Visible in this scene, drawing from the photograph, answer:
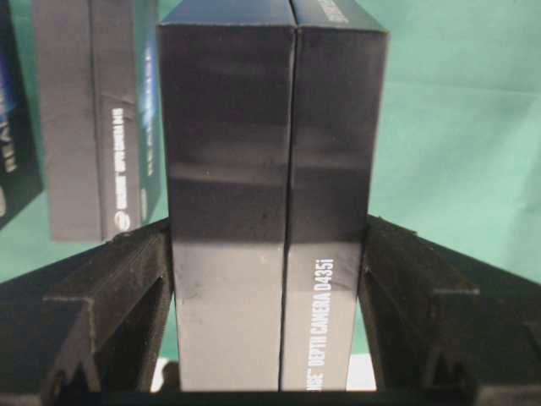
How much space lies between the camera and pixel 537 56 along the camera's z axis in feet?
1.27

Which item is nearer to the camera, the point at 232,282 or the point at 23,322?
the point at 23,322

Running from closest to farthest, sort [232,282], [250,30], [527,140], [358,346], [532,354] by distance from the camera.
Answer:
[532,354] < [250,30] < [232,282] < [527,140] < [358,346]

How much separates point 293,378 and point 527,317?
0.305ft

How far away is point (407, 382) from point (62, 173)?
0.839ft

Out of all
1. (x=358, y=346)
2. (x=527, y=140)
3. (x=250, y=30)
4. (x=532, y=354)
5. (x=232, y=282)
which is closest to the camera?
(x=532, y=354)

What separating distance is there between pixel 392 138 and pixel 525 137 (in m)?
0.10

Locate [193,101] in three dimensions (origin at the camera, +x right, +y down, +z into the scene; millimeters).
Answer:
(-17, -25, 125)

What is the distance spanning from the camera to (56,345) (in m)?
0.08

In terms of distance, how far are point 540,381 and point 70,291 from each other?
7.8 centimetres

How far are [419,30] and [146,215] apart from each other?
22.5cm

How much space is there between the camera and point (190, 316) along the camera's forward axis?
15.4cm

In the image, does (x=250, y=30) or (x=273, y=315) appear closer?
(x=250, y=30)

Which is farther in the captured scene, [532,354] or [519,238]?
[519,238]

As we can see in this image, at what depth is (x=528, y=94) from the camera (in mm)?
398

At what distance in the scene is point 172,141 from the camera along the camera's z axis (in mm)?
130

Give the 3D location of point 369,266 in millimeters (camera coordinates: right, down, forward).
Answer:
(26, 14, 139)

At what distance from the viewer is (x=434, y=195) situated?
42.1 centimetres

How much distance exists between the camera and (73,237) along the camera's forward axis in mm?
330

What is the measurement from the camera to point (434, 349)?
99 mm

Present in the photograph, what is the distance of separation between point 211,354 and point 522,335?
10.0 centimetres

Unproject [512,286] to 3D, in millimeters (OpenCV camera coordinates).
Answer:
(43, 13, 97)

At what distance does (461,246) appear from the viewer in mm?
436
